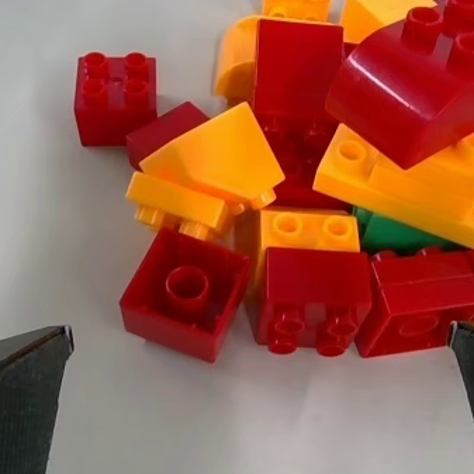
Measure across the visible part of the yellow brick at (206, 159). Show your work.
Real size ≈ 3.0 cm
Opposite edges: (192, 130), (233, 213)
Size in pixels = √((233 - 192)² + (213 - 130)²) = 93 px
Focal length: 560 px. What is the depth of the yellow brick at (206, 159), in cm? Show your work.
Depth = focal length × real size / size in pixels = 560 × 3.0 / 93 = 18.1 cm
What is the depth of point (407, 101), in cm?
12.4
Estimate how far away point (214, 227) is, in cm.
17.1
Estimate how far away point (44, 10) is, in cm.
25.4
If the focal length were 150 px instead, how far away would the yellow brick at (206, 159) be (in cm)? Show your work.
Depth = focal length × real size / size in pixels = 150 × 3.0 / 93 = 4.8 cm
